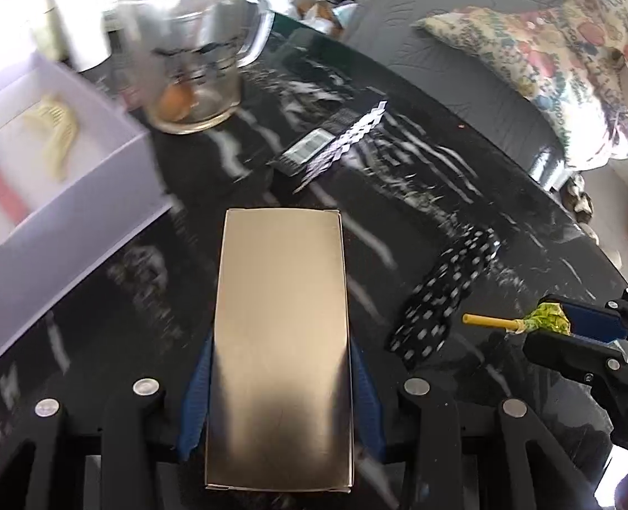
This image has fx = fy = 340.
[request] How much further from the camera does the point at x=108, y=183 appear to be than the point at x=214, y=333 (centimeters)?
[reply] 3.5 centimeters.
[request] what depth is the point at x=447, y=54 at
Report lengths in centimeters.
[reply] 39.5 centimeters.
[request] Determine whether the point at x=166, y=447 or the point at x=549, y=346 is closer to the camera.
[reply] The point at x=166, y=447.
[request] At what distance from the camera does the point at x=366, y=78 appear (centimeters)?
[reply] 29.7 centimeters.
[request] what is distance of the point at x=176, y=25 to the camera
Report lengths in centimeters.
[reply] 14.5 centimeters.
